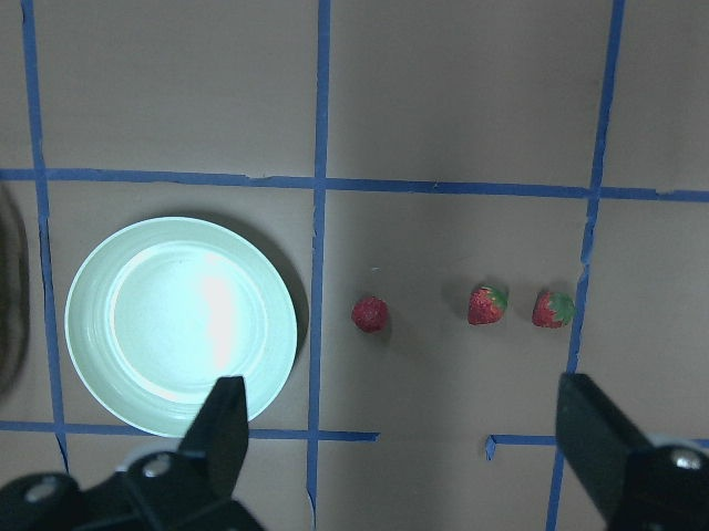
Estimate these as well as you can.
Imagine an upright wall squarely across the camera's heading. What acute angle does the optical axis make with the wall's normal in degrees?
78
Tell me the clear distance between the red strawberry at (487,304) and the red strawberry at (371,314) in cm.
6.9
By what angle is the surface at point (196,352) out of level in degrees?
1
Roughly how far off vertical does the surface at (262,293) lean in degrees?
70
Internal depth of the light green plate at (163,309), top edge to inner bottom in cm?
2.0
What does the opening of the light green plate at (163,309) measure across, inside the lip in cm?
18.0
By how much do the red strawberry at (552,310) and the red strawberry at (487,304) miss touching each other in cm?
2.9
